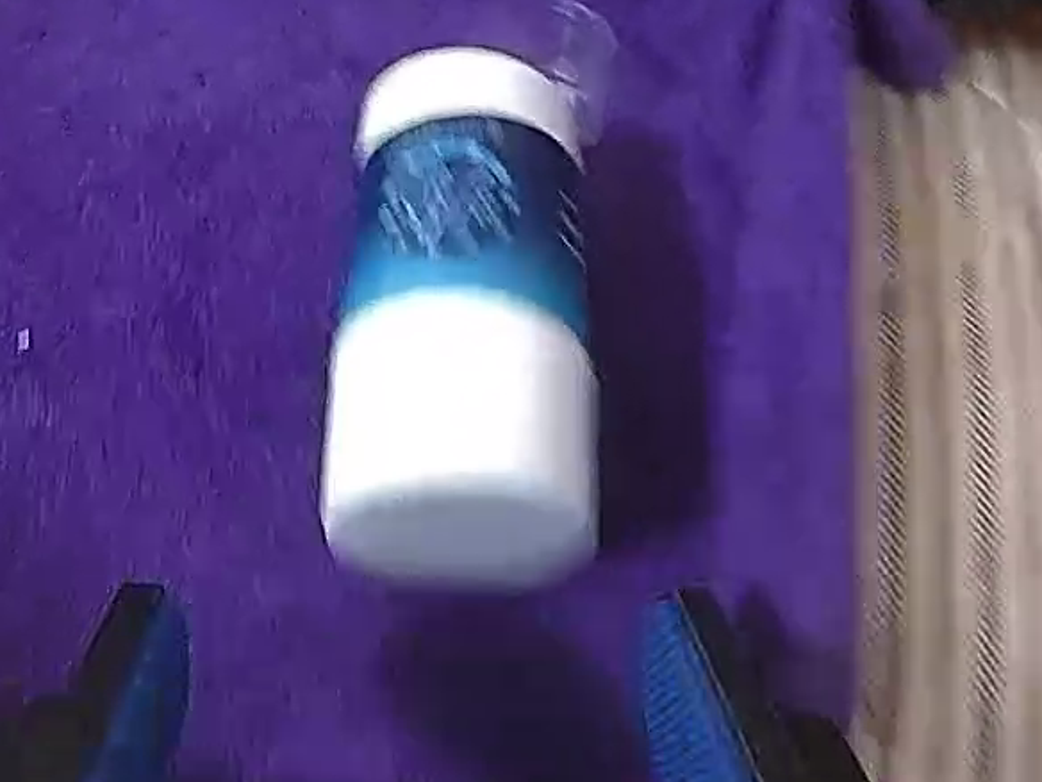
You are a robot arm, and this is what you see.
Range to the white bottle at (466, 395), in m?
0.137 m
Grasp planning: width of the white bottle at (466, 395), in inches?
1.3 in
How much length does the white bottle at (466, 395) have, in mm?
82 mm
